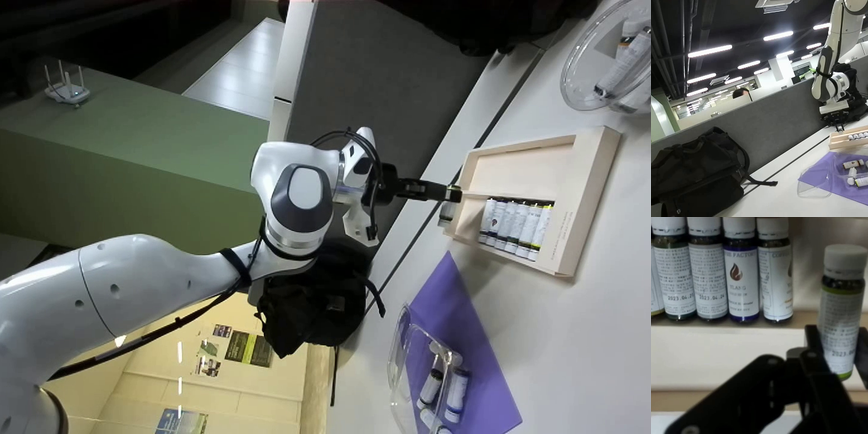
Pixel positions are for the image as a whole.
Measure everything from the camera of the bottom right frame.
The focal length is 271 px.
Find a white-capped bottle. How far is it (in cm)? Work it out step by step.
Pixel: (842, 302)
Opposite edges: (819, 310), (860, 314)
Size in the image = √((860 - 819)² + (314 - 310)²) = 41 px
Actual size ≈ 2.4 cm
Distance = focal length × actual size / size in the image = 271 × 2.4 / 41 = 15.9 cm
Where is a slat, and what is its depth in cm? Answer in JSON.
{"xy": [672, 328], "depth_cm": 20.9}
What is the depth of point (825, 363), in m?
0.122
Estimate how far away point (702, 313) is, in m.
0.207
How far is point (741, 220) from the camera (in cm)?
17.9
